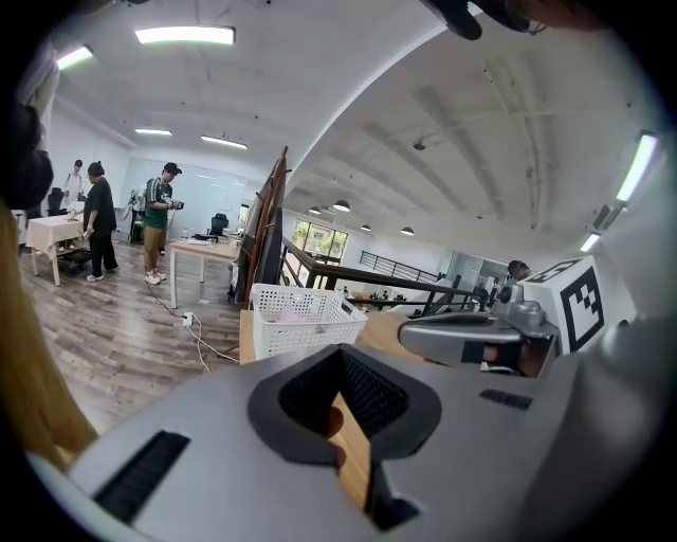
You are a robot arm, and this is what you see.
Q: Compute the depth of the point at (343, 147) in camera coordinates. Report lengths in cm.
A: 358.0
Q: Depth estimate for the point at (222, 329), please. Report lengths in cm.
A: 138.3
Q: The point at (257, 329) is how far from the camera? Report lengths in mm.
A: 383
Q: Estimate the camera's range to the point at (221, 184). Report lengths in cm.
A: 369.8
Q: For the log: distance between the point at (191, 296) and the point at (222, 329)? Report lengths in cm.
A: 82.9
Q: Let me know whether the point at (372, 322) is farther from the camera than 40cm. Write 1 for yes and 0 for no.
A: 1
